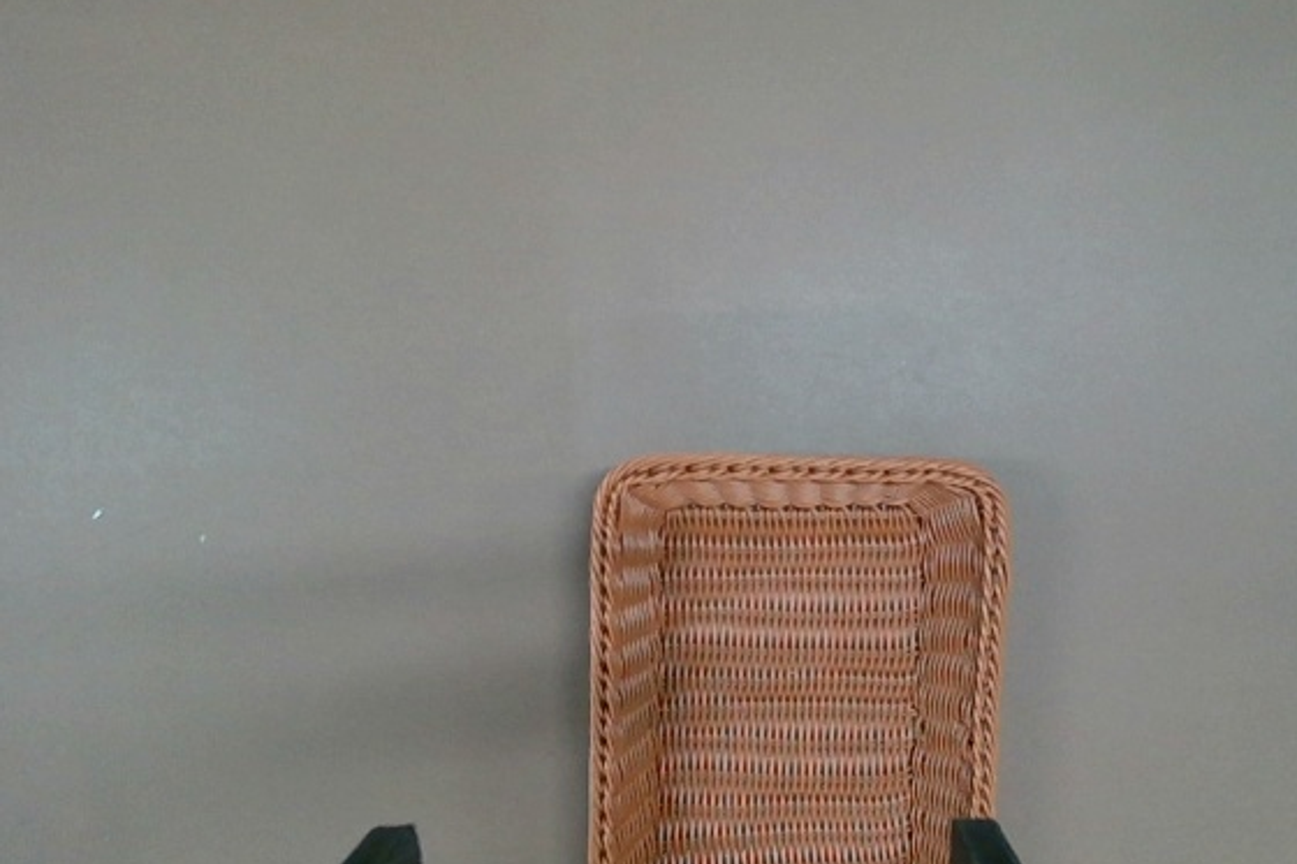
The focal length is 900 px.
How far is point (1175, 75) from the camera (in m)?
0.55
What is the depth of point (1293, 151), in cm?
55.8
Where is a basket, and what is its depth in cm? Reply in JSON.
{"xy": [800, 610], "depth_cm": 57.5}
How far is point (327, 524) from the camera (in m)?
0.57
